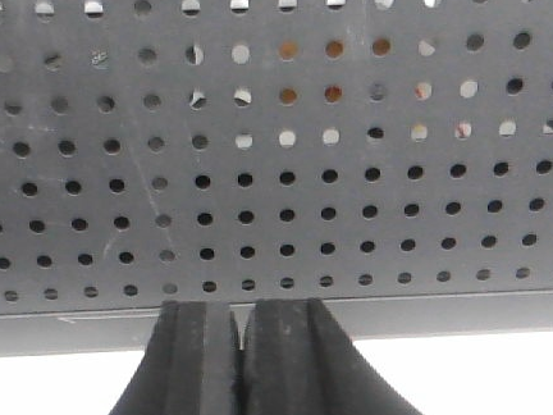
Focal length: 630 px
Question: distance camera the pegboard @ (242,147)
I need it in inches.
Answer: Estimated at 9.0 inches.

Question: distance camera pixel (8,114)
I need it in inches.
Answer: Estimated at 8.6 inches.

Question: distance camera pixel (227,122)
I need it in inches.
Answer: Estimated at 8.8 inches.

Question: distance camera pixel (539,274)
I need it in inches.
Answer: Estimated at 10.3 inches.

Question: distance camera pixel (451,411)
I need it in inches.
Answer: Estimated at 11.2 inches.

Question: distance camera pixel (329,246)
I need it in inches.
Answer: Estimated at 10.0 inches.

